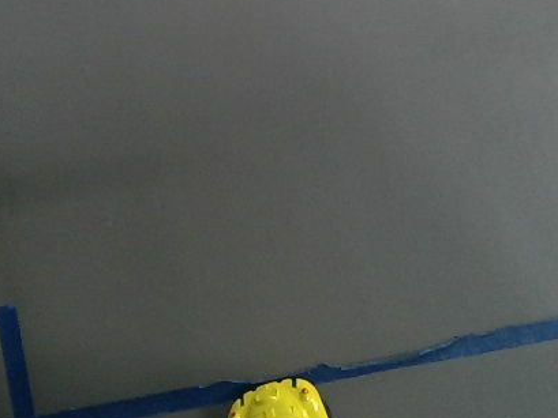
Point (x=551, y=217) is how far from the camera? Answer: 28.6 cm or so.
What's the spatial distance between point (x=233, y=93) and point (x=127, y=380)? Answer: Best guess: 14.4 cm.
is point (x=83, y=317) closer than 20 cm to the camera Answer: No.
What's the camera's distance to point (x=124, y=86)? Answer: Close to 30.6 cm.
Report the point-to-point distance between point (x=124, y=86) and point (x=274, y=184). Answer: I'd say 8.6 cm.
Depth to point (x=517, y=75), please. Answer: About 29.1 cm.
